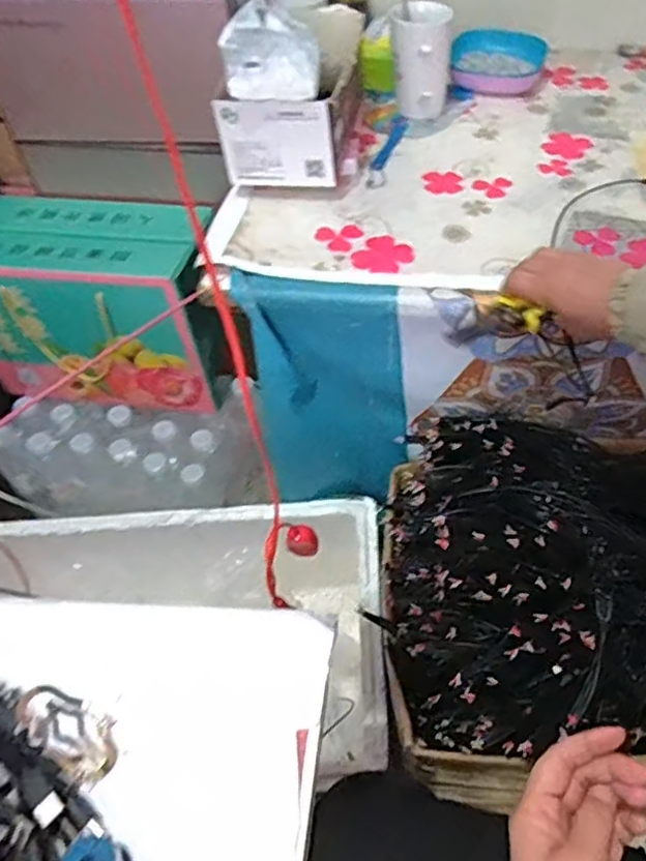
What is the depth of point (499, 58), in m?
0.946
